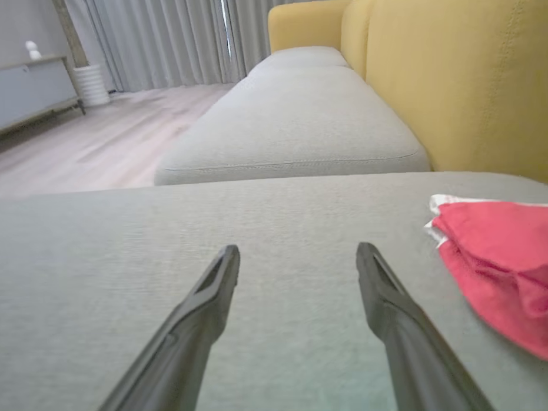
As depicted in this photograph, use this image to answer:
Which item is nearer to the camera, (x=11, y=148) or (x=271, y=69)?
(x=271, y=69)

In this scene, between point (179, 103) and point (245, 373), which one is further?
point (179, 103)

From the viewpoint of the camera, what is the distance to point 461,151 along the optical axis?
0.492 metres

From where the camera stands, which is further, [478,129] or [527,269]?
[478,129]

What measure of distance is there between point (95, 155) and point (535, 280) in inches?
80.56

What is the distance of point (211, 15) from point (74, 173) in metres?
2.520

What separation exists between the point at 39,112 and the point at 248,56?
206.8cm

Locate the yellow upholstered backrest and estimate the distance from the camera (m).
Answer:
[505, 83], 0.407 m

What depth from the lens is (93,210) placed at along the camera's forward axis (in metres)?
0.360

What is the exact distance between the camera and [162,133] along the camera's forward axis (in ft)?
6.580

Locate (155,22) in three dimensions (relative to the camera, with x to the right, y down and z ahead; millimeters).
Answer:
(-1269, -1963, 3327)

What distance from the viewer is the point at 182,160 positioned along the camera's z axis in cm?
58.4

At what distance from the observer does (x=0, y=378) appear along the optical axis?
0.580ft

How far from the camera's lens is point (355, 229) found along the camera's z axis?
268mm

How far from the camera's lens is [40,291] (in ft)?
0.783

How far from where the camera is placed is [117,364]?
17.6cm

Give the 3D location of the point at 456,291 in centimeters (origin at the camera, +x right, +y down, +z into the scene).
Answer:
(13.2, 6.2, 19.6)

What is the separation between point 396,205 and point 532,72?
0.309 metres
